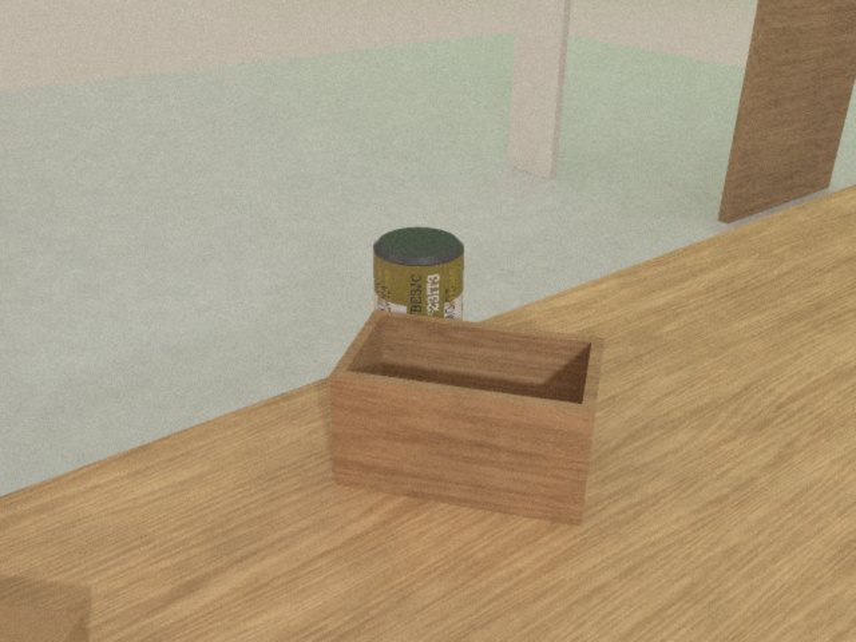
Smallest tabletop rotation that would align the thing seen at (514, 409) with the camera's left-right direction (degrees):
14
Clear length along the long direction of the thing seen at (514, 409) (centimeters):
14
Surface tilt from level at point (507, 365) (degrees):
90
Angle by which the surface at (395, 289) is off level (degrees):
90
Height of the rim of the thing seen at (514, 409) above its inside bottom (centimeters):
8
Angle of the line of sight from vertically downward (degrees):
62
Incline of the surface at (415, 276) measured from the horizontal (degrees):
90
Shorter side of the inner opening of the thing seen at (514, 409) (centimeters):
8
